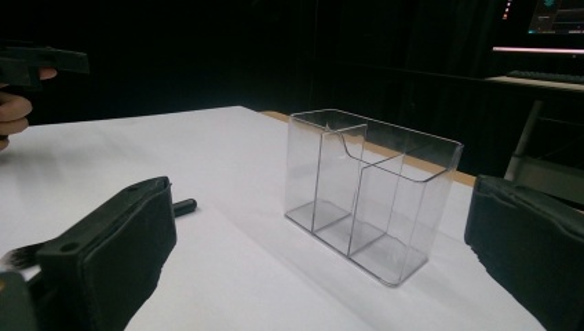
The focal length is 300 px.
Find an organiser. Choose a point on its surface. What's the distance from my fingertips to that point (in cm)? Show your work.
Where the fingertips would meet: at (315, 182), depth: about 11.2 cm
Organiser: at (369, 189), depth: about 20.9 cm
Ahead = object depth - fingertip depth = 20.9 - 11.2 = 9.7 cm
Right of the fingertips: about 4.6 cm
Down from the fingertips: about 1.0 cm
Distance = sqrt(ahead^2 + right^2 + down^2) = sqrt(9.7^2 + 4.6^2 + 1.0^2) = 10.8 cm
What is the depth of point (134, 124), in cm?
53.9
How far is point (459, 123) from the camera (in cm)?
189.5
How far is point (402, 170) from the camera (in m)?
0.248
